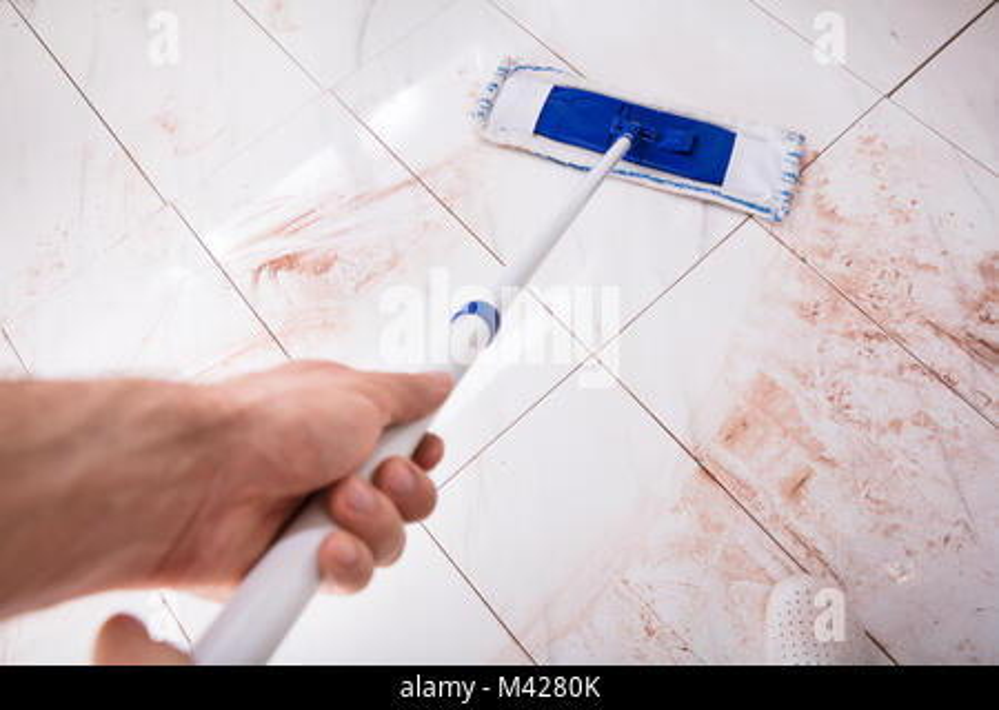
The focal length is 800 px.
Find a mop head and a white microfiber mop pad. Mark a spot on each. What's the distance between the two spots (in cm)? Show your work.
Mop head: pixel (653, 132), depth ≈ 101.0 cm
White microfiber mop pad: pixel (742, 176), depth ≈ 100.7 cm
Gap in the image plane ≈ 12.4 cm
Depth gap = 101.0 - 100.7 = 0.3 cm
Total distance = √(gap in the image plane² + depth gap²) = √(12.4² + 0.3²) = 12.4 cm
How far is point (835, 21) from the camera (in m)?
1.10
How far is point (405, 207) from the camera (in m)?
1.06
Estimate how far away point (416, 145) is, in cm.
110.1
